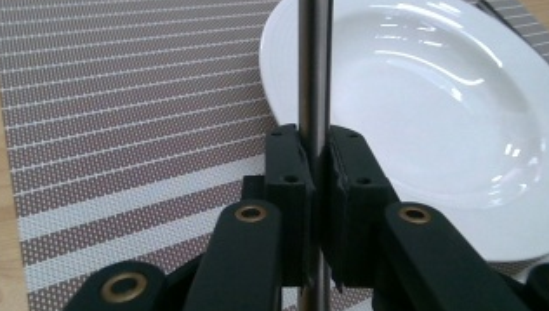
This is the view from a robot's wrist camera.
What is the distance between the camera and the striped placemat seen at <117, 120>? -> It's roughly 20.1 centimetres from the lens.
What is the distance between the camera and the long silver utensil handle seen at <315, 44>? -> It's roughly 9.4 centimetres from the lens.
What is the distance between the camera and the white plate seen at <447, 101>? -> It's roughly 25.2 centimetres from the lens.
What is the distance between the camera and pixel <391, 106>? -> It's roughly 23.9 centimetres from the lens.
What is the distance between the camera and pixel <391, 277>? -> It's roughly 7.4 centimetres from the lens.
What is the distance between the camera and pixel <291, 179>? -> It's roughly 8.4 centimetres from the lens.
